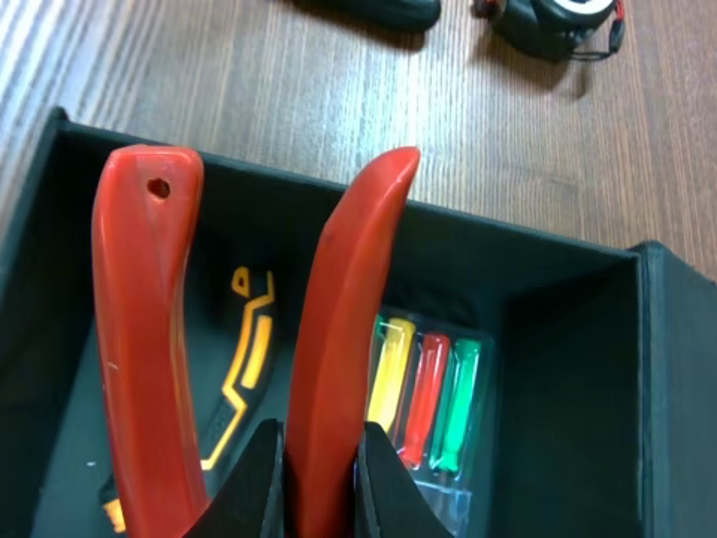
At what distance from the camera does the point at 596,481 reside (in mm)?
154

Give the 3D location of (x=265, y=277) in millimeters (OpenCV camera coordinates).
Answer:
(-39, 3, 198)

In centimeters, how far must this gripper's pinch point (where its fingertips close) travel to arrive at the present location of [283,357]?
10.4

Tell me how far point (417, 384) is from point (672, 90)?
0.234 meters

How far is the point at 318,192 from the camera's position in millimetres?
141

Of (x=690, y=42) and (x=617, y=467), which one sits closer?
(x=617, y=467)

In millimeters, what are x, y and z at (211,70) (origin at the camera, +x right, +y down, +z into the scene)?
(-70, -93, 223)

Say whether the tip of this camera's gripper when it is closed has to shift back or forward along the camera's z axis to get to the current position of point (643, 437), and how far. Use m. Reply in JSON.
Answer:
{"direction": "forward", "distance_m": 0.049}

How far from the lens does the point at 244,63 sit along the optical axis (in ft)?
0.748

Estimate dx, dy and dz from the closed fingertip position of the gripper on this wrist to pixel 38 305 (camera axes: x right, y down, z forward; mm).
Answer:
(-84, -24, 37)

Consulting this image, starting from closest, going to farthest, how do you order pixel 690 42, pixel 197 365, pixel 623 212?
pixel 197 365
pixel 623 212
pixel 690 42

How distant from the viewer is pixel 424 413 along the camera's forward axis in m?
0.198

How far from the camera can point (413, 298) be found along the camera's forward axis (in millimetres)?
208

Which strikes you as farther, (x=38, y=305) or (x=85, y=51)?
(x=85, y=51)

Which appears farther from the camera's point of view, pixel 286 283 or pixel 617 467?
pixel 286 283

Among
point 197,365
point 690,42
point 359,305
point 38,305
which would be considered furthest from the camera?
point 690,42

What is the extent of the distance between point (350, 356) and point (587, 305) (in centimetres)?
12.3

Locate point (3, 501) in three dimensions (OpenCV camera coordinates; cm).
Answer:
(-10.6, 6.9, 13.5)

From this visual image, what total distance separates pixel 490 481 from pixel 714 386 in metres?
0.088

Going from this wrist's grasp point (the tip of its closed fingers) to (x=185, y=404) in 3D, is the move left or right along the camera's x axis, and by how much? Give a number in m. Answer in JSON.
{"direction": "left", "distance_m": 0.027}

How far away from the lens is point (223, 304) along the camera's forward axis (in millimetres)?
195

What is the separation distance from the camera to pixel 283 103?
0.748 ft

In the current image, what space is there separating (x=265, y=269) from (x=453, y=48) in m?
0.159

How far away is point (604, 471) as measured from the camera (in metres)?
0.152

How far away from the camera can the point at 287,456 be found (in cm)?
8.0

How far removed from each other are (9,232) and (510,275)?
0.159 meters

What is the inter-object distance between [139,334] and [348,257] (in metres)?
0.043
